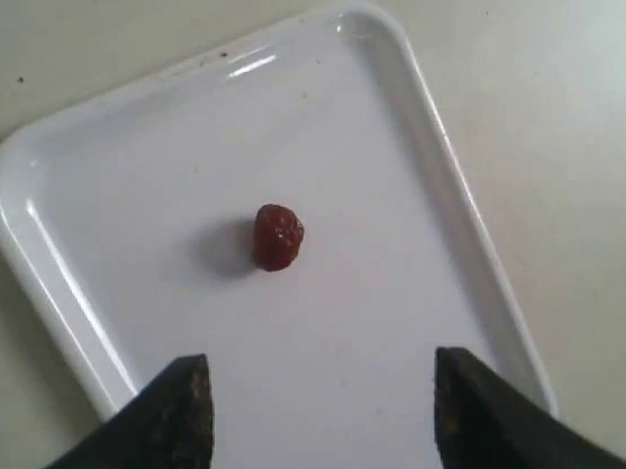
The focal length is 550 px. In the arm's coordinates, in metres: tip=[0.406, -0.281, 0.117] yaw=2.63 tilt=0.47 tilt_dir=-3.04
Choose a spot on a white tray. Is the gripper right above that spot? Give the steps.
White tray: at (121, 201)
Going straight down, the gripper lands at: (202, 292)
Offset right in the picture ≈ -0.031 m
Offset up in the picture ≈ 0.039 m
Picture right, in the arm's axes = (cos(yaw), sin(yaw)) = (cos(2.63), sin(2.63)) = (-0.872, 0.490)
Picture up, in the arm's axes = (-sin(yaw), cos(yaw)) = (-0.490, -0.872)
Move = offset right * picture right + offset up * picture up = -0.031 * (-0.872, 0.490) + 0.039 * (-0.490, -0.872) = (0.008, -0.049) m
Target = tip + move = (0.406, -0.281) + (0.008, -0.049) = (0.414, -0.330) m
Length of the move = sqrt(0.008^2 + (-0.049)^2) = 0.050 m
Lined up (within 0.02 m)? 0.050 >= 0.02, so no
